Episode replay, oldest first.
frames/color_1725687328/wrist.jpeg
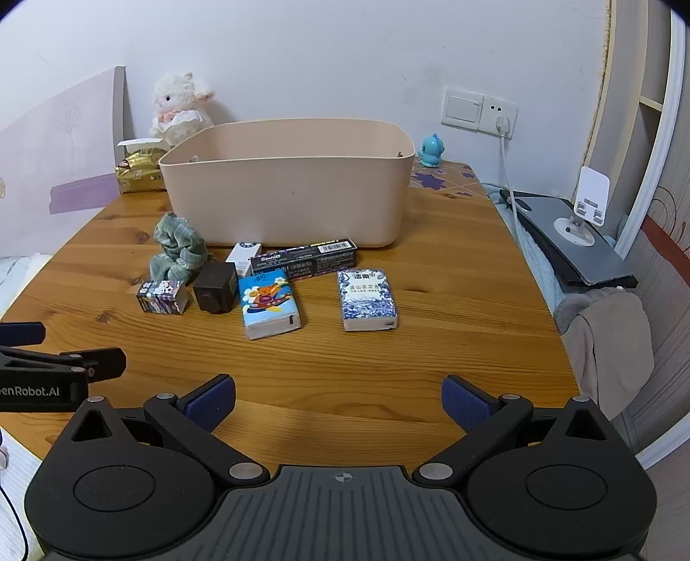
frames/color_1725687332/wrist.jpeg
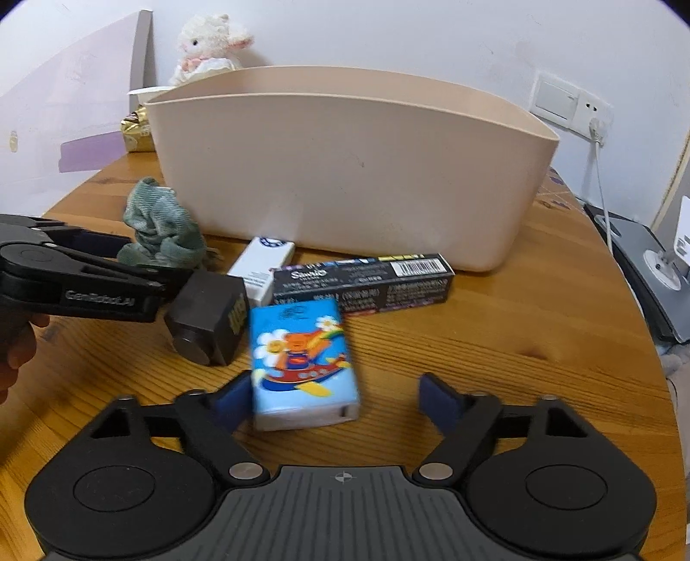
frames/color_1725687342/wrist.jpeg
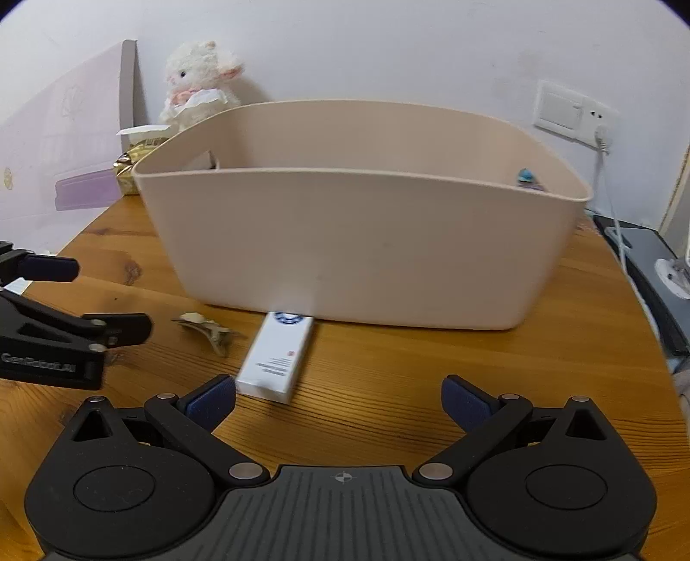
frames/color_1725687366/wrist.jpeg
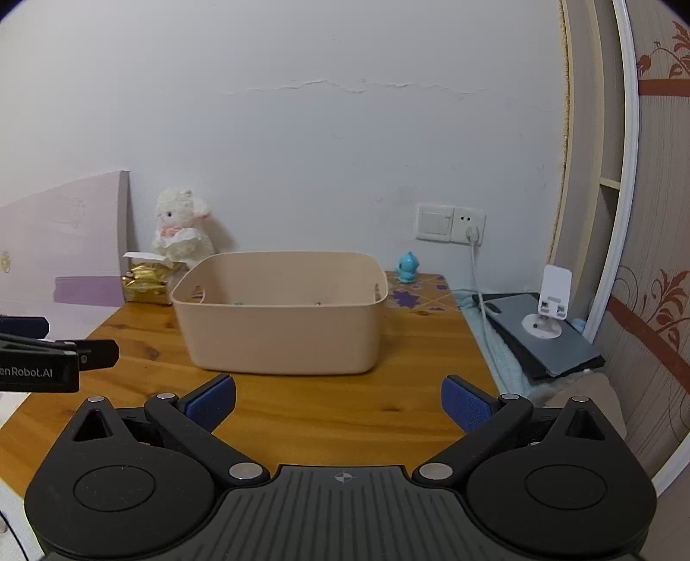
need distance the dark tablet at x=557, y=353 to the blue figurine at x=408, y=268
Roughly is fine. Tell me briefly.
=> Somewhere around 39 cm.
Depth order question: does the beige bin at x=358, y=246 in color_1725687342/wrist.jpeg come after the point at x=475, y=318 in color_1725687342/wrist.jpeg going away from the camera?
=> no
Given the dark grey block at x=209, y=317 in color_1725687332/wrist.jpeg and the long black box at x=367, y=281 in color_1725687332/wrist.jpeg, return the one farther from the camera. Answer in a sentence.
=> The more distant is the long black box.
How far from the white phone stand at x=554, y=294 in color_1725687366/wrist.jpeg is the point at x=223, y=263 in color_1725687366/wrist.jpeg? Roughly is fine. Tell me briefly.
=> About 66 cm apart.
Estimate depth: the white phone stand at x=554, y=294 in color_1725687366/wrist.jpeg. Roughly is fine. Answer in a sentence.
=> Its depth is about 58 cm.
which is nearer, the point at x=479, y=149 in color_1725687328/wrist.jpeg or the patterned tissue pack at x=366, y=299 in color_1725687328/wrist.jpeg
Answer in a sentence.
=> That's the patterned tissue pack at x=366, y=299 in color_1725687328/wrist.jpeg.
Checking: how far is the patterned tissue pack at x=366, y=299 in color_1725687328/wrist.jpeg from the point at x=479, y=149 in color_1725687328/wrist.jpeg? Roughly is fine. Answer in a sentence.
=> That's roughly 59 cm.
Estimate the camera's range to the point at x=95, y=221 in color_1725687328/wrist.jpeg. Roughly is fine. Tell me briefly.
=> Roughly 46 cm from the viewpoint.
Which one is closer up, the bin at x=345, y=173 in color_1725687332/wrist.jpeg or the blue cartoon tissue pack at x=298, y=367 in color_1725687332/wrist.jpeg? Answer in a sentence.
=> It looks like the blue cartoon tissue pack is nearer.
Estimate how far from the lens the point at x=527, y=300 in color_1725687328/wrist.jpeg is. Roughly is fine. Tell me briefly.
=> Somewhere near 33 cm.
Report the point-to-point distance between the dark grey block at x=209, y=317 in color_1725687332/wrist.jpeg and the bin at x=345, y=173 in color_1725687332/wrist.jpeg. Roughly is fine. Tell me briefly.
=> Around 11 cm, point to point.
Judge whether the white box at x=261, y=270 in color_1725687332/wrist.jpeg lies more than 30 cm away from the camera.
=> no
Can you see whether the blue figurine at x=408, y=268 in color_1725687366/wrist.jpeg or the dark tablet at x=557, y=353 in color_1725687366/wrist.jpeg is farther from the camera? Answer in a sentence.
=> That's the blue figurine.
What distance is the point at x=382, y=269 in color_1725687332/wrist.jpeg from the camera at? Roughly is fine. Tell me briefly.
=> Maybe 20 cm.
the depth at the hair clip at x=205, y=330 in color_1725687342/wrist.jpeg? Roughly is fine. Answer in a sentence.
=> Its depth is about 21 cm.
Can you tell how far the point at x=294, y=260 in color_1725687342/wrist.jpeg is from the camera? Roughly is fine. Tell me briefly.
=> 18 cm from the camera.
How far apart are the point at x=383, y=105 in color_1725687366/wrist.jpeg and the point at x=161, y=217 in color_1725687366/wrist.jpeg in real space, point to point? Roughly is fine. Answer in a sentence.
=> That's roughly 58 cm.
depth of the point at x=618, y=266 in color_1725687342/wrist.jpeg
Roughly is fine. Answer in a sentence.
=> I'd estimate 29 cm.
